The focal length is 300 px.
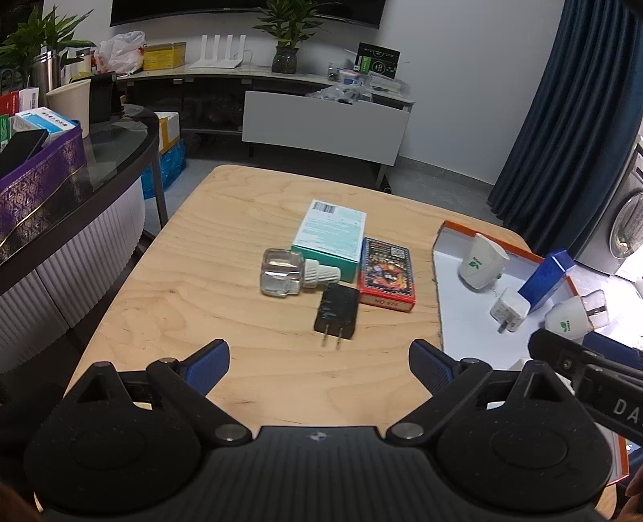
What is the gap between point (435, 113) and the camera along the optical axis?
1339 millimetres

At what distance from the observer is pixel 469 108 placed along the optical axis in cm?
127.4

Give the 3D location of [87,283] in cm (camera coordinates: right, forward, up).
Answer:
(-36.1, 36.3, -1.4)

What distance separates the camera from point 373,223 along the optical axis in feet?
1.35

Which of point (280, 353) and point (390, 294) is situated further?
point (390, 294)

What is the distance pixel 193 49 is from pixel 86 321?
1.40 m

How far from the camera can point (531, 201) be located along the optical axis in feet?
3.69

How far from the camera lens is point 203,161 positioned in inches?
49.71

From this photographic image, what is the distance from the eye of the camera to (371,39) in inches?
43.02

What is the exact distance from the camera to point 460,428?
57 millimetres

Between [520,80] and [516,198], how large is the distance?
2.217ft

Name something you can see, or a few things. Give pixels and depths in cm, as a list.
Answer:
- red card pack [387, 277]: 30.5 cm
- dark curved counter [101, 169]: 30.4 cm
- teal box [332, 239]: 31.5 cm
- black plug adapter [336, 311]: 25.9 cm
- wooden table [209, 257]: 30.8 cm
- white cap [327, 274]: 28.9 cm

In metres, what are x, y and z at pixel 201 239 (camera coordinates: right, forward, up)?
(-0.137, 0.327, 0.041)

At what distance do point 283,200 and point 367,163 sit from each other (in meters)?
1.18

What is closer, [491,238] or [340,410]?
[340,410]

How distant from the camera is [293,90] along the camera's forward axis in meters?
1.01

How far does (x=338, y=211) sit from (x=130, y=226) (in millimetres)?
382

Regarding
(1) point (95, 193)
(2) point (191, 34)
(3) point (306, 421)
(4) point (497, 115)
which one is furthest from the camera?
(4) point (497, 115)
